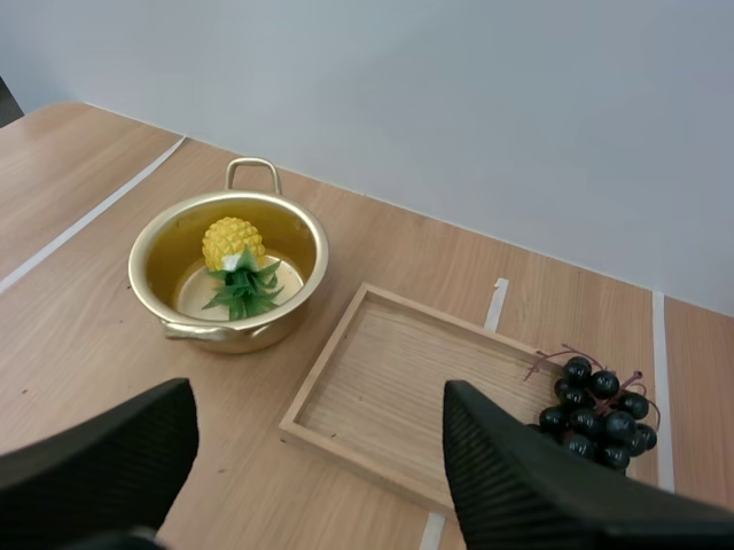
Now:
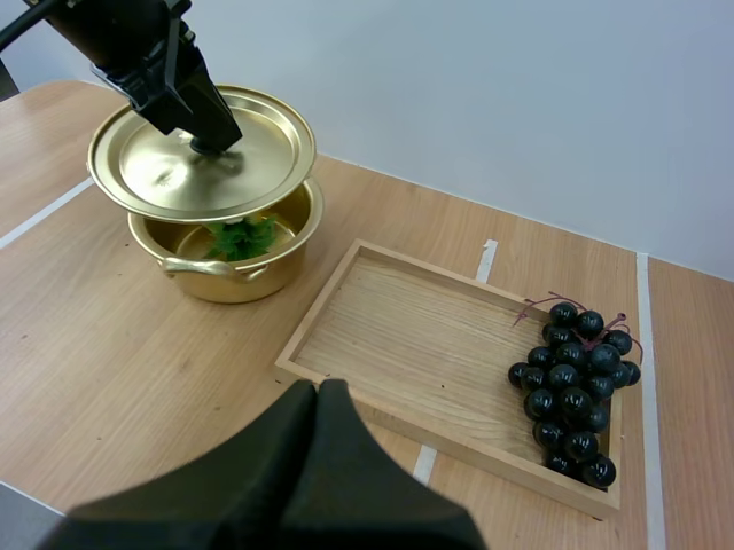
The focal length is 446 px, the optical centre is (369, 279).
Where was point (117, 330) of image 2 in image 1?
[119, 383]
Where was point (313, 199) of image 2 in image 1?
[319, 247]
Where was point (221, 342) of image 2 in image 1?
[225, 396]
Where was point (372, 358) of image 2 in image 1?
[378, 415]
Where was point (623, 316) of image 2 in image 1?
[639, 374]
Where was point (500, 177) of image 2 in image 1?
[512, 212]
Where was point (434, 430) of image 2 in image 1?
[442, 500]
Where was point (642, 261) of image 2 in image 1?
[659, 301]
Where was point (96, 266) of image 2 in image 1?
[98, 311]
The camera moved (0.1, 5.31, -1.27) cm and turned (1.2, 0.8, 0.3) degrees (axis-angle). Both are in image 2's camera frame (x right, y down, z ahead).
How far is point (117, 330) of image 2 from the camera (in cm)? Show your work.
Match in image 1: (119, 383)
Lens distortion: small
Without the rotation = (119, 383) rotated by (-1.2, -0.8, -0.3) degrees = (110, 395)
Shift in y = 395 - 330 = 65 px
Pixels from centre = 395 - 279 = 116 px
Depth = (focal length * move down - pixels from centre * move ahead) / shift = (446 * 5.31 - 116 * (-1.27)) / 65 = (2368.26 - (-147.32)) / 65 = 2515.58 / 65 = 38.7 cm
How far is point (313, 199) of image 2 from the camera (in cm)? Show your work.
Match in image 1: (319, 247)
Lens distortion: small
Without the rotation = (319, 247) rotated by (-1.2, -0.8, -0.3) degrees = (313, 257)
Shift in y = 257 - 199 = 58 px
Pixels from centre = 257 - 279 = -22 px
Depth = (focal length * move down - pixels from centre * move ahead) / shift = (446 * 5.31 - (-22) * (-1.27)) / 58 = (2368.26 - 27.94) / 58 = 2340.32 / 58 = 40.4 cm
